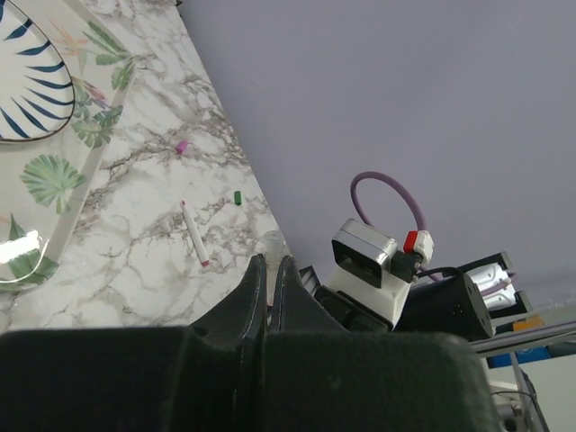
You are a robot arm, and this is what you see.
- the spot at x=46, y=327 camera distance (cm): 34
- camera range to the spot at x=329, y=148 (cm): 84
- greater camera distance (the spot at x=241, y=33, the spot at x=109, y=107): spot at x=241, y=33
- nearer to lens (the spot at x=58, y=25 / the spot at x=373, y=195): spot at x=58, y=25
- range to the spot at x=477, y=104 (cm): 72
